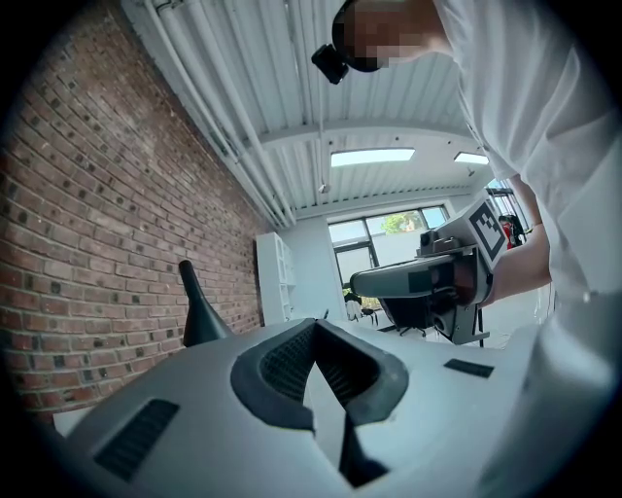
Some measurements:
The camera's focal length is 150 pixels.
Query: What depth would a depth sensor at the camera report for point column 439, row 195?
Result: About 3.25m
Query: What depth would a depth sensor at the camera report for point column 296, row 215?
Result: About 3.40m
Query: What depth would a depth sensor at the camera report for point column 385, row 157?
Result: About 1.70m
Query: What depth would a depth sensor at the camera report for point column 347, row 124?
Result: About 1.46m
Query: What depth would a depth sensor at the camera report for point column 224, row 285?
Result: About 1.11m
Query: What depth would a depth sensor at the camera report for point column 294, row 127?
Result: About 1.49m
